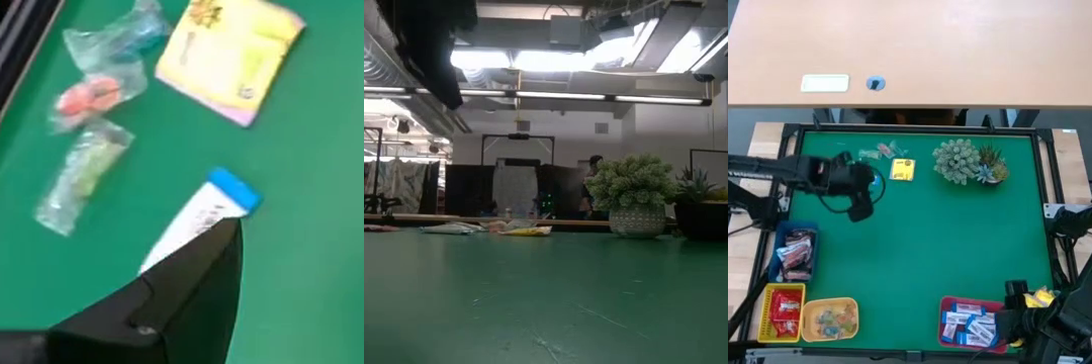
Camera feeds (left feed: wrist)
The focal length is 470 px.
**Estimate the camera's range to the blue-and-white bar at (x=192, y=220). Answer in inches.**
12.1 inches

**What's the depth of the yellow packet at (x=230, y=47) in this frame (inches)?**
12.2 inches

**What's the length of the vector from the surface at (x=88, y=180) to the blue-and-white bar at (x=192, y=220) (inches)?**
3.2 inches

**Assess if the surface at (x=137, y=89) is at a larger distance from the camera than the surface at (x=306, y=112). Reply YES or NO.**
YES

**Does the camera see the surface at (x=133, y=166) from a shorter distance than the surface at (x=331, y=203)? Reply YES or NO.**
NO

**What's the depth to the surface at (x=88, y=180) (inches)?**
13.4 inches

